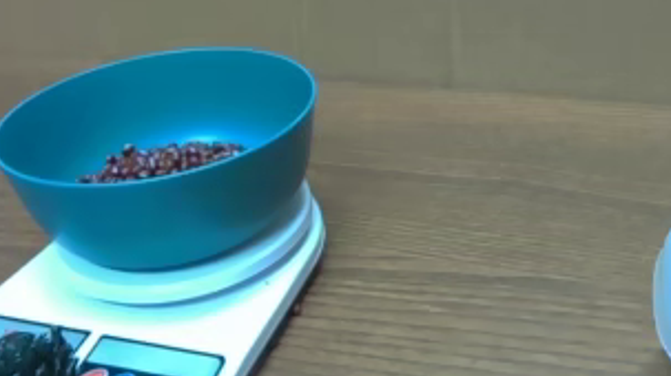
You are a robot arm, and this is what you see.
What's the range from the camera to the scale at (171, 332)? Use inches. 13.5 inches.
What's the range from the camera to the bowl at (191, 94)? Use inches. 18.3 inches.
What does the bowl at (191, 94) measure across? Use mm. 139 millimeters.
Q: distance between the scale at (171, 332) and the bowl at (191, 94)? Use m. 0.172 meters.
